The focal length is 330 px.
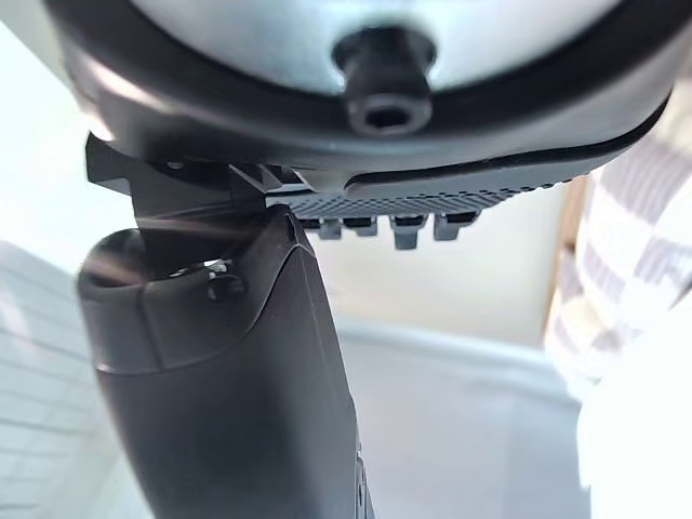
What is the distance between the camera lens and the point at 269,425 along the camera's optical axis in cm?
6.2

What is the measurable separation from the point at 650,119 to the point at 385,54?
0.05 meters

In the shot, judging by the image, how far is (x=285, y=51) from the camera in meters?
0.05

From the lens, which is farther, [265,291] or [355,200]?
[355,200]

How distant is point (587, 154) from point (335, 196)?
5.7 centimetres

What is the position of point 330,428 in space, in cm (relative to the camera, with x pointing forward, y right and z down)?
(7.7, -0.5, 3.9)

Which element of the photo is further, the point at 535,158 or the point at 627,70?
the point at 535,158

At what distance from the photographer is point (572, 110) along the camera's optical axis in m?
0.05

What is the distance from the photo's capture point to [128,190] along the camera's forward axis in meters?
0.06

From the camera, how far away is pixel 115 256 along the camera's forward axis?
62 mm

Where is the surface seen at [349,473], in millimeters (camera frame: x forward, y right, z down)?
(85, -1, 54)

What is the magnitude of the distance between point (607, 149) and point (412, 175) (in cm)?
3.9

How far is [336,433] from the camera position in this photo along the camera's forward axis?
81 mm

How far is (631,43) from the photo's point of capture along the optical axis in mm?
46

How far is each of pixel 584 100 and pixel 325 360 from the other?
0.237 ft

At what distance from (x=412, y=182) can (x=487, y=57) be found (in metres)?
0.03

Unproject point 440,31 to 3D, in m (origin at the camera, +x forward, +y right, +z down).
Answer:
(0.045, 0.012, -0.032)

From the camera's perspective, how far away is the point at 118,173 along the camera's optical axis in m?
0.06

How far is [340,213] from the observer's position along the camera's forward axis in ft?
0.34

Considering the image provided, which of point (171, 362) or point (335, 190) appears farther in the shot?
point (335, 190)

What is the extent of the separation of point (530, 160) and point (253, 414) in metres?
0.08
